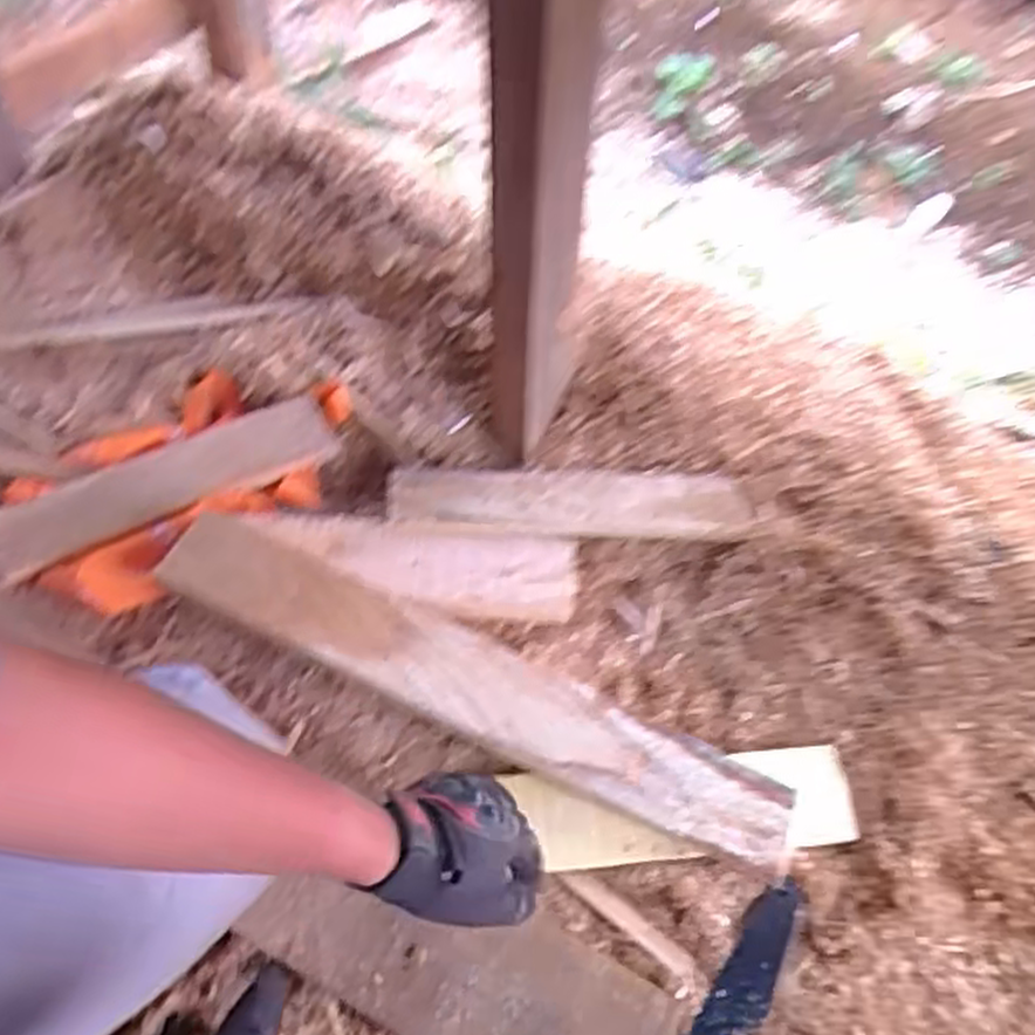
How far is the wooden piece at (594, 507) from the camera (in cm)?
95.5
